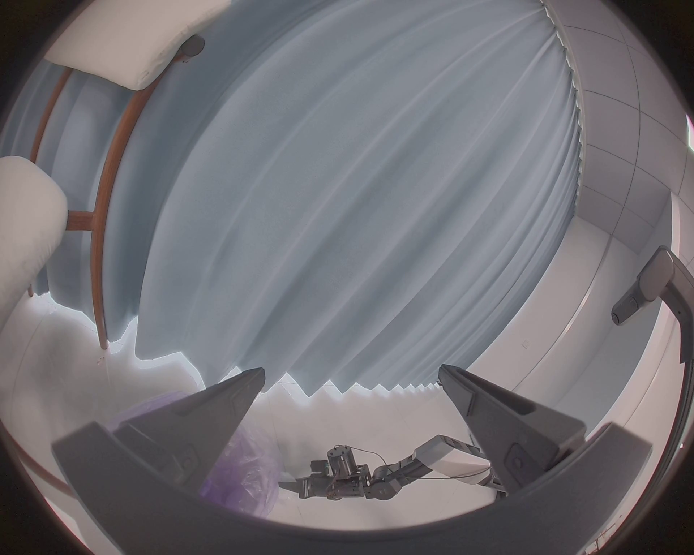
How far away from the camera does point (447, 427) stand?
1.095 metres

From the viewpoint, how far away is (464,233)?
496 millimetres

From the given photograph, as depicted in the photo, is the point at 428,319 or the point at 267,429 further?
the point at 428,319

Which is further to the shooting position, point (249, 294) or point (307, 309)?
point (307, 309)

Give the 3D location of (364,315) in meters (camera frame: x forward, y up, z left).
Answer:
(0.571, -0.115, -0.051)

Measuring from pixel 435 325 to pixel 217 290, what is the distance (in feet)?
2.793

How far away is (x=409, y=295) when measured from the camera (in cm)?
54.2

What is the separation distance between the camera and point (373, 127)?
0.265 metres

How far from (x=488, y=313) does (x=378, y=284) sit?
3.422 ft

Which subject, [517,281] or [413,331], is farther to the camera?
[517,281]

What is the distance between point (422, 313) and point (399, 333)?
120 mm

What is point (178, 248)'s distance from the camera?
269 millimetres

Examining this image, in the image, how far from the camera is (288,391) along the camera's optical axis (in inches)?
26.27

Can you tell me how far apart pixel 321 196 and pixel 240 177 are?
5.78 inches

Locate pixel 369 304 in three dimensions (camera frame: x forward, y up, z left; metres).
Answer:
(0.566, -0.081, -0.066)

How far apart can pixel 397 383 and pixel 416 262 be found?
914 mm

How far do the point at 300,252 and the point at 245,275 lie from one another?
12.8 cm

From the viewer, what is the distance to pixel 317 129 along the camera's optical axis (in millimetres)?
275

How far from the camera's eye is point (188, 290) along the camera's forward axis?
346 mm

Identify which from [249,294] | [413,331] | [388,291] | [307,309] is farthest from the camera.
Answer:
[413,331]

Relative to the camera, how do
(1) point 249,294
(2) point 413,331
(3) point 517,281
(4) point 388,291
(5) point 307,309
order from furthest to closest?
(3) point 517,281 > (2) point 413,331 > (4) point 388,291 > (5) point 307,309 > (1) point 249,294

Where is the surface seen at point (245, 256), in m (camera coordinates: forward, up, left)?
(0.331, 0.041, 0.196)

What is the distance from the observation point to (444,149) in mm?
346
